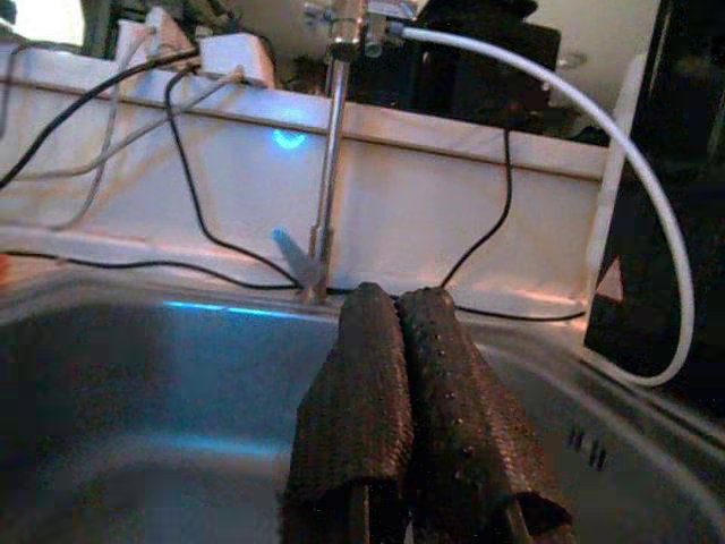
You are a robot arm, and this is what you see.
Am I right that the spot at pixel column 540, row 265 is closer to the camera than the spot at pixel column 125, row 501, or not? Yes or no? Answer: No.
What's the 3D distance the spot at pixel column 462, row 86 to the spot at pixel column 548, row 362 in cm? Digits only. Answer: 35.3
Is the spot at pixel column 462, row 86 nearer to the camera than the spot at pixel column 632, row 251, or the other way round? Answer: spot at pixel column 632, row 251
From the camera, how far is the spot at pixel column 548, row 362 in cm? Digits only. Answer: 44.5
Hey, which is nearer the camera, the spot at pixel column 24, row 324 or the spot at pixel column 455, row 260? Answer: spot at pixel column 24, row 324
